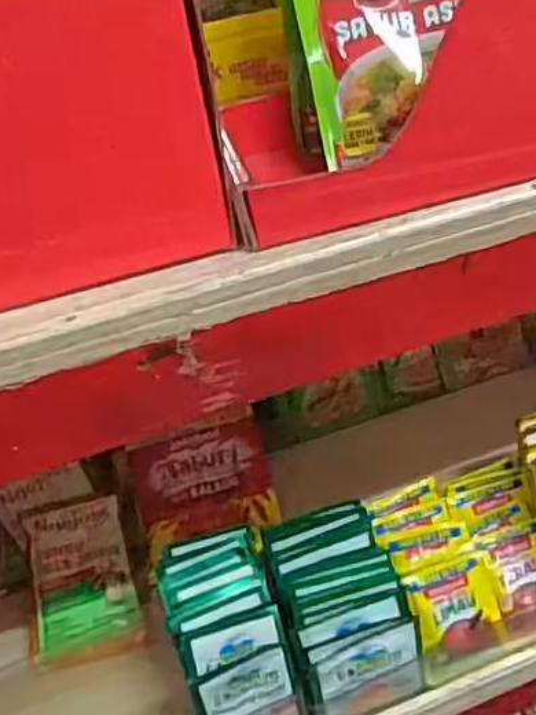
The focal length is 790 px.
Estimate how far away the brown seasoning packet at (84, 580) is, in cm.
64.3
